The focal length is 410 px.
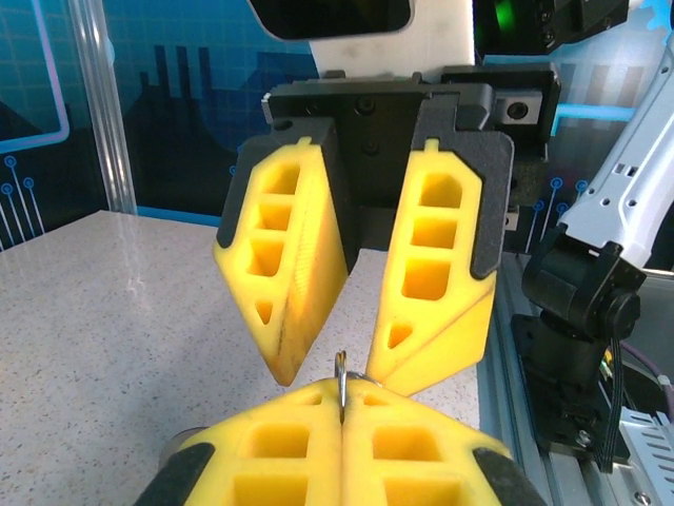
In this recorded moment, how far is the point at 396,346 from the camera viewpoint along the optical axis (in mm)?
92

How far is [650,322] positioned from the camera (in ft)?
1.70

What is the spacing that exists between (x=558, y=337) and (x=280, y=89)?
35.4 cm

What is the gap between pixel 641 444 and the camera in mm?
343

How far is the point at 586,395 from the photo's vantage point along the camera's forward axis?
377 millimetres

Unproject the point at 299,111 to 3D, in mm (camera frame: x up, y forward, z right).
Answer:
(46, 133, -12)

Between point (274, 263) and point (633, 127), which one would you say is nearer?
point (274, 263)

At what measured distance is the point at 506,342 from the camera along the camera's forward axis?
46.6cm

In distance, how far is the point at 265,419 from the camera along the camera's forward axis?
0.07 m

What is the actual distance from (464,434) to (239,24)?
74.5cm

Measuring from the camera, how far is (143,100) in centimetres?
76.3

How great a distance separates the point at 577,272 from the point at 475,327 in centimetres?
29.6

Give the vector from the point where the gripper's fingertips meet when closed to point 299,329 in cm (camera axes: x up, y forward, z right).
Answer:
(1.3, 1.9, -1.1)

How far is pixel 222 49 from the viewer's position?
2.262ft

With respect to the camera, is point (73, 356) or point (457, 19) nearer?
point (457, 19)

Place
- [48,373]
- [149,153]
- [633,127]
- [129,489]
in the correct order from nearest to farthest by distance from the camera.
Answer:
1. [129,489]
2. [633,127]
3. [48,373]
4. [149,153]

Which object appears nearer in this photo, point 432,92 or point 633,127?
point 432,92

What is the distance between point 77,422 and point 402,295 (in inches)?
14.44

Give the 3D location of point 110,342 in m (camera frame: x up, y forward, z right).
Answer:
(-0.097, 0.442, -0.246)

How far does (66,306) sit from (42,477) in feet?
0.83

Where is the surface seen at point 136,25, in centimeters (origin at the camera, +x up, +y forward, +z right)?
(39.6, 71.0, -35.1)

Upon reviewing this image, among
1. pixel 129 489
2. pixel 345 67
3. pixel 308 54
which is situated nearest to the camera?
pixel 345 67

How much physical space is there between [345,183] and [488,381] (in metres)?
0.34

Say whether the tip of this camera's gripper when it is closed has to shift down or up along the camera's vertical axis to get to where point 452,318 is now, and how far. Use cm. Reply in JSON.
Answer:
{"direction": "up", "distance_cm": 2.0}

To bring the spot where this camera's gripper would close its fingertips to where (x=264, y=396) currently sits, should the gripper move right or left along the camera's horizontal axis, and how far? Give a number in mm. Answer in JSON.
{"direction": "left", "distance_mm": 68}

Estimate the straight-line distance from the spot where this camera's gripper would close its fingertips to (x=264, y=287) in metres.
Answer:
0.03

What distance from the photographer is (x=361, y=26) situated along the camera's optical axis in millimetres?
115
